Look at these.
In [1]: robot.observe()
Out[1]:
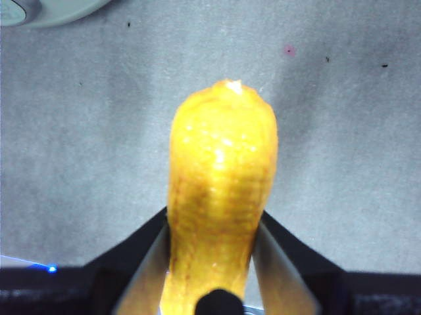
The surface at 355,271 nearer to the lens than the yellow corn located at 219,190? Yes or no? Yes.
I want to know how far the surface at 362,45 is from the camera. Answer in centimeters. Approximately 28.1 centimetres.
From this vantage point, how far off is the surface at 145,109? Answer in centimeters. Approximately 29.7 centimetres.
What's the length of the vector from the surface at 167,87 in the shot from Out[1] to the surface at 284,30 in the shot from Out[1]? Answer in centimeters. Approximately 12.6 centimetres.
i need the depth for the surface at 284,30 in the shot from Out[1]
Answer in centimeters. Approximately 28.6 centimetres.
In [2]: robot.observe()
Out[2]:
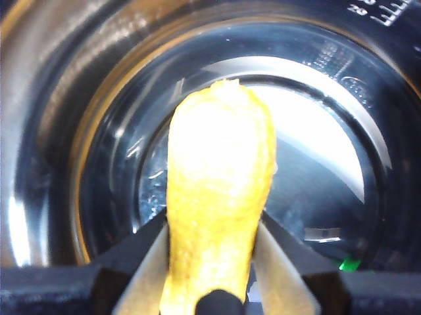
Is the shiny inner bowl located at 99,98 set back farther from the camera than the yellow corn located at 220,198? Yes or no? Yes.
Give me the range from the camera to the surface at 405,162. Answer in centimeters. Approximately 16.4 centimetres.
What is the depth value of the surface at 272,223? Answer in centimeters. Approximately 10.9 centimetres.
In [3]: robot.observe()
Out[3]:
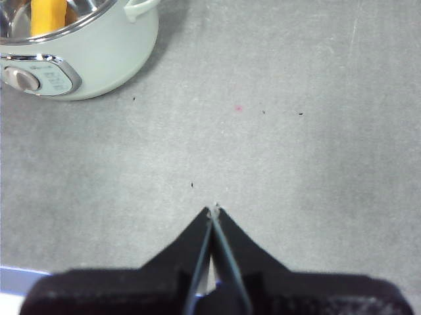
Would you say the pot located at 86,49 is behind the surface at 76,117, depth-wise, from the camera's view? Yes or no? No.
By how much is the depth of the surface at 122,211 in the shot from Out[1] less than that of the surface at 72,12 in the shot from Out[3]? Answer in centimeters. 14.0 centimetres.
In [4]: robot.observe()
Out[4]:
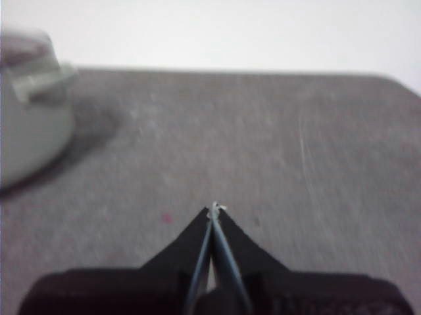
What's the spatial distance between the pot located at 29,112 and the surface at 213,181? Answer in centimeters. Approximately 20.2 centimetres.
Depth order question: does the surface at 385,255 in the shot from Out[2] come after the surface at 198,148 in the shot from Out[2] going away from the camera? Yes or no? Yes.
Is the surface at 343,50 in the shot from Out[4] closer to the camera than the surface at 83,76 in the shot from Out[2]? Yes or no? No.
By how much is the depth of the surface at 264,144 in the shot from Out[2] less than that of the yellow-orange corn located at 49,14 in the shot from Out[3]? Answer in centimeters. 29.7 centimetres.
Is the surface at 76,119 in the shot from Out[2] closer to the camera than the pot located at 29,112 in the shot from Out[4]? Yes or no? Yes.
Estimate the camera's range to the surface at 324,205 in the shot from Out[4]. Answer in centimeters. Approximately 31.6 centimetres.
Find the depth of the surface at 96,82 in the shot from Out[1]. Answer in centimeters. Approximately 30.0 centimetres.
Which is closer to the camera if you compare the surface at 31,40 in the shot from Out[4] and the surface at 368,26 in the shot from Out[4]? The surface at 31,40 in the shot from Out[4].
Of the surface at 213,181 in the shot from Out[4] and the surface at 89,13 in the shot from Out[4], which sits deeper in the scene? The surface at 89,13 in the shot from Out[4].
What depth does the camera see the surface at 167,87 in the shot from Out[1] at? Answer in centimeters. Approximately 29.5 centimetres.
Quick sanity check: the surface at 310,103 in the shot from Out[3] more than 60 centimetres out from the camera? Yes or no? No.
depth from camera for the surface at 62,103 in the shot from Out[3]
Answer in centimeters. Approximately 45.3 centimetres.
